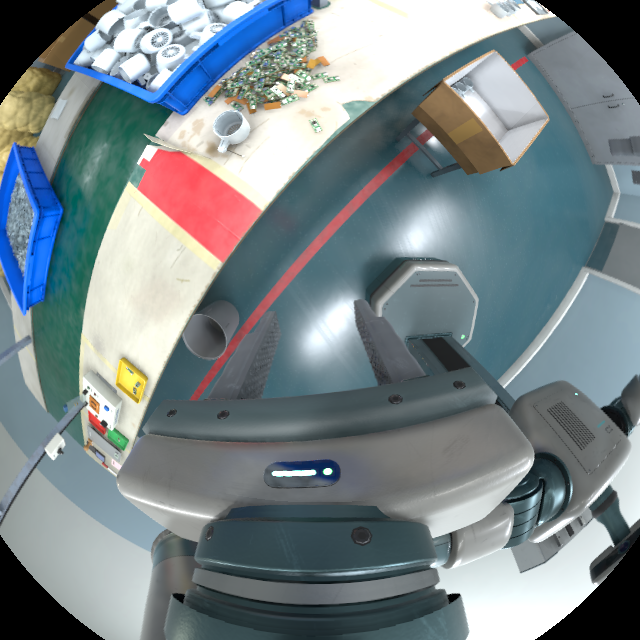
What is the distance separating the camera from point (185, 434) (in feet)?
0.205

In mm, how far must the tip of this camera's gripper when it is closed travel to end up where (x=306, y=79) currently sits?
431

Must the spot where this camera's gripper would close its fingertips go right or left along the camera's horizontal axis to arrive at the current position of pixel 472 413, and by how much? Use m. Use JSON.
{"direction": "right", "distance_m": 0.048}

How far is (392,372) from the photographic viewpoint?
100 mm

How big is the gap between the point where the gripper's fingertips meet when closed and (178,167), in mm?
409

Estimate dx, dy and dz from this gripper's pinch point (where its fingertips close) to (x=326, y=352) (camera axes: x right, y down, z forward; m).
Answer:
(0.041, 0.190, 1.125)

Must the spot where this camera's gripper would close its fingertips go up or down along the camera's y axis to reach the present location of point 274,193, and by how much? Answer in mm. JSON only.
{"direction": "up", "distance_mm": 215}

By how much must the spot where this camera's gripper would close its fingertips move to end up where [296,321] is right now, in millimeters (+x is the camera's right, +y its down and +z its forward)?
(-124, 10, 1048)

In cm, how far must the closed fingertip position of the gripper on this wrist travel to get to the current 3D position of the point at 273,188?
27.5

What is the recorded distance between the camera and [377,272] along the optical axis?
1159 millimetres

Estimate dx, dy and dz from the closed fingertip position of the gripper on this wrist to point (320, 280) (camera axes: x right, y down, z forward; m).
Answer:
(0.006, -0.199, 0.964)

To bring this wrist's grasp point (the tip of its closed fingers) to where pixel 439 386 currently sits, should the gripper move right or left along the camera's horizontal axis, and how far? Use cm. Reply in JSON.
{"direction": "right", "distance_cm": 4.4}

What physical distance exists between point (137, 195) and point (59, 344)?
715 mm

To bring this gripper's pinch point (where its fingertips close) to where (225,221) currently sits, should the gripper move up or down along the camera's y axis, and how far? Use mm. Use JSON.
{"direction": "up", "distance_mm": 175}

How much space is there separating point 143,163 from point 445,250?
132.9 centimetres

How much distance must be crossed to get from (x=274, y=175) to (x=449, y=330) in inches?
39.90

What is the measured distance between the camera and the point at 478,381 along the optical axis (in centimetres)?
6.7

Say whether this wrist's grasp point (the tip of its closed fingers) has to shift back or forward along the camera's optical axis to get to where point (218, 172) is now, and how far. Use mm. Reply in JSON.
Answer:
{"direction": "forward", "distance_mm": 123}

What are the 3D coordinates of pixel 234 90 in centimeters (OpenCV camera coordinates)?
(-15.5, -41.5, 25.2)

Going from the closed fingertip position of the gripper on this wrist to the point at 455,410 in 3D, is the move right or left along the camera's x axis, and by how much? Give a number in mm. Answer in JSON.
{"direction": "right", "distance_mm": 45}
